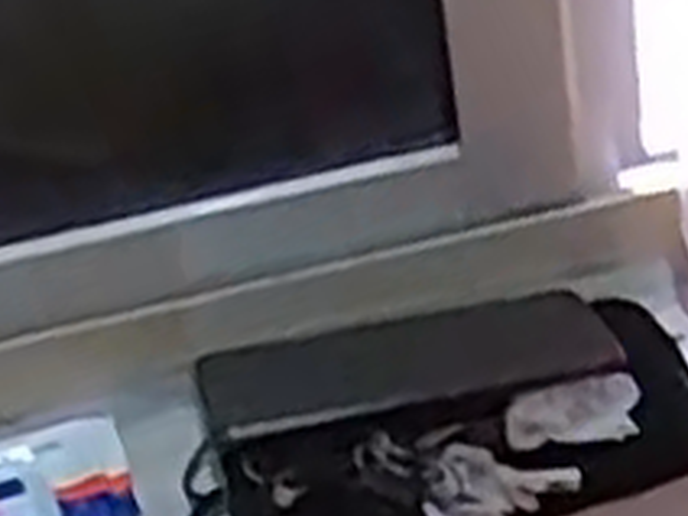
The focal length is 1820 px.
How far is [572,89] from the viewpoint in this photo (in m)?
0.721

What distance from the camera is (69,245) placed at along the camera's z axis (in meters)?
0.738

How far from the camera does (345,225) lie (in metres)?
0.745

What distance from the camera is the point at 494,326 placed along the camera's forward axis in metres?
0.760

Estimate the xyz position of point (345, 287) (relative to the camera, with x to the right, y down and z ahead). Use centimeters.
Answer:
(0.1, 1.2, 75.6)

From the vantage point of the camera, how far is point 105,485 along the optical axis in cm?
74.6

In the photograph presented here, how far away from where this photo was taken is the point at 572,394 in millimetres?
708

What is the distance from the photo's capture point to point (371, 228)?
74.5 cm

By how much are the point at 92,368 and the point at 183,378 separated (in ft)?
0.122

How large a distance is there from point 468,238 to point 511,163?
0.126 feet

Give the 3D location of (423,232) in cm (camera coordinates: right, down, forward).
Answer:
(3.3, -1.1, 74.7)

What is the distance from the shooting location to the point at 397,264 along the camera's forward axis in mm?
753

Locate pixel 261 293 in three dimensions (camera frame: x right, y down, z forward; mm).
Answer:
(-34, 15, 754)

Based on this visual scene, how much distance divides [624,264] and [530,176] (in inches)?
2.59

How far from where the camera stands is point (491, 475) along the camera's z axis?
27.06 inches
